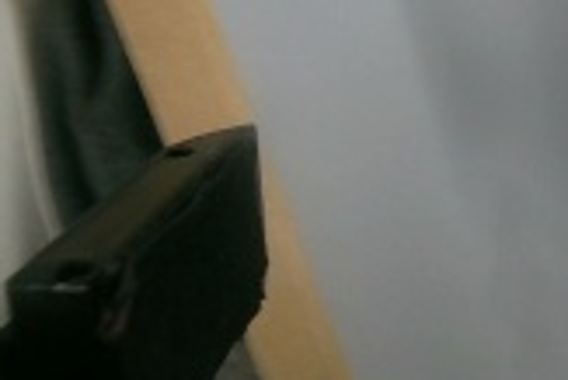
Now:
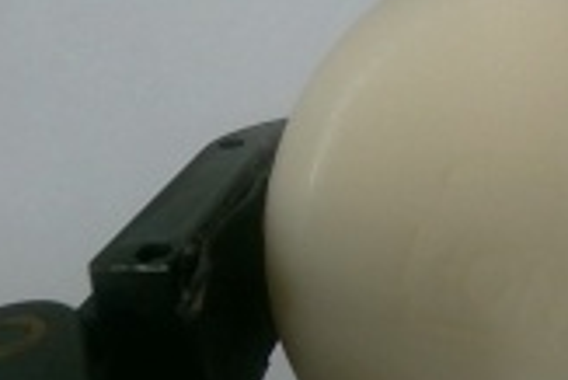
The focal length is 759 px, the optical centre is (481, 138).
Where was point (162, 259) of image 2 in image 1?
on the gripper
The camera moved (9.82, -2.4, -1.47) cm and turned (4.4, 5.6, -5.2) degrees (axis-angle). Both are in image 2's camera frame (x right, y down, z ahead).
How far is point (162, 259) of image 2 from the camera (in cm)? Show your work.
Same point in image 1: it moves with the camera, so can't triangulate
Depth by eye ~ 6.8 cm
